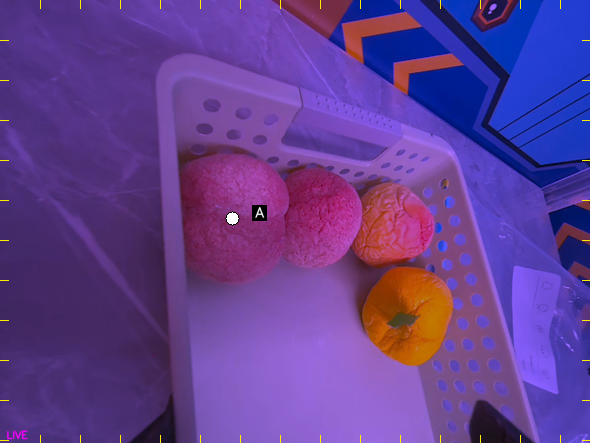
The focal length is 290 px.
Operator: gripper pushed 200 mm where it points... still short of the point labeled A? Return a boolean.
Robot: false
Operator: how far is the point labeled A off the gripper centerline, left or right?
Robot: 50 mm left
